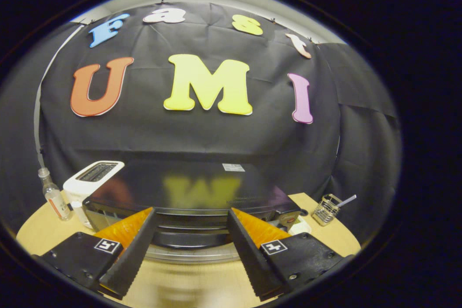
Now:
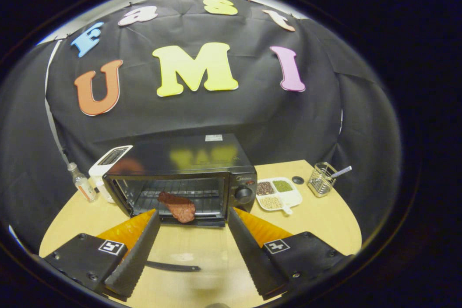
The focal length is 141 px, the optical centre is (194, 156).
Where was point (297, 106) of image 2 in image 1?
[302, 138]
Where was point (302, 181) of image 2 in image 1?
[306, 213]
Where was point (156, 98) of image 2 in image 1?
[161, 110]
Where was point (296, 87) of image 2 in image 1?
[305, 119]
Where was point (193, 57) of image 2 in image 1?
[211, 72]
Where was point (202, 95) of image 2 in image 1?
[214, 116]
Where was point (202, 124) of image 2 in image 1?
[208, 149]
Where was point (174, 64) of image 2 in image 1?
[189, 75]
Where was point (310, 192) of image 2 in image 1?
[315, 222]
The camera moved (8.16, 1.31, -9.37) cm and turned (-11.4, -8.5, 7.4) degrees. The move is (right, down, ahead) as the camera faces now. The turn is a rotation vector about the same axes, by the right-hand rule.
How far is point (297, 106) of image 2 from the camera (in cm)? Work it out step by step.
In image 1: (302, 138)
Lens distortion: too large to triangulate
Depth ≈ 52.4 cm
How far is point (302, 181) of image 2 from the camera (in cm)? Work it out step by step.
In image 1: (306, 213)
Lens distortion: too large to triangulate
Depth ≈ 42.1 cm
